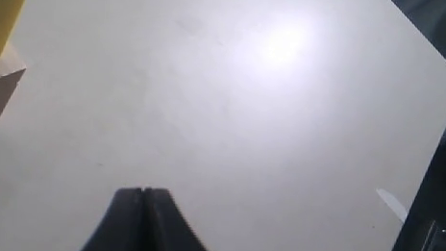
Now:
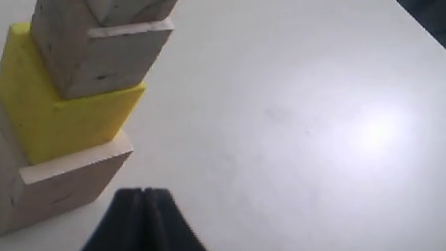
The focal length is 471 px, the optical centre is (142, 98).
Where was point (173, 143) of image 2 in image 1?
[79, 62]
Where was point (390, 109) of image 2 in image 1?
[298, 15]
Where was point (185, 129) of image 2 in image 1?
[93, 46]
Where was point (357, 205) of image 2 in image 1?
[267, 111]
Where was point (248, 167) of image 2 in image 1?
[160, 82]
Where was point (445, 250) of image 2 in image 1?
[347, 146]
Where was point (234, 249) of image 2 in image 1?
[148, 165]
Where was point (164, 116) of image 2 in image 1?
[68, 33]
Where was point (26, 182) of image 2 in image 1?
out of view
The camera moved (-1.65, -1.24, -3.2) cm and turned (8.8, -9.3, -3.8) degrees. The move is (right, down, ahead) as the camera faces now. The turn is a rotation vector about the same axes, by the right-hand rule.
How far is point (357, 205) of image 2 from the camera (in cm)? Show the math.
In image 1: (267, 111)
Lens distortion: small
Without the rotation = (267, 111) rotated by (-8.8, 9.3, 3.8) degrees = (353, 199)
Shift in y = 199 − 205 = -6 px, too small to triangulate
Depth ≈ 49.8 cm
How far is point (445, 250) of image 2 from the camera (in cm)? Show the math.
In image 1: (347, 146)
Lens distortion: small
Without the rotation = (347, 146) rotated by (-8.8, 9.3, 3.8) degrees = (448, 247)
Shift in x = 448 − 445 = 3 px, too small to triangulate
Depth ≈ 51.1 cm
